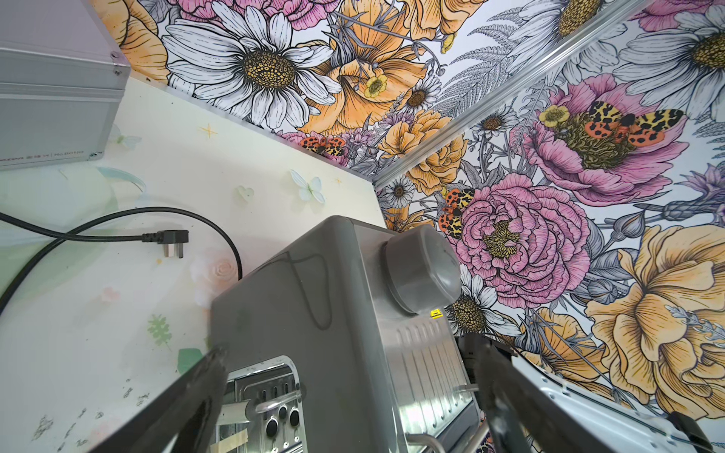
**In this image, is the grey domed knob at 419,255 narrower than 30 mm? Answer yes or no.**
No.

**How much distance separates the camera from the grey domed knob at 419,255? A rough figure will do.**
0.22 m.

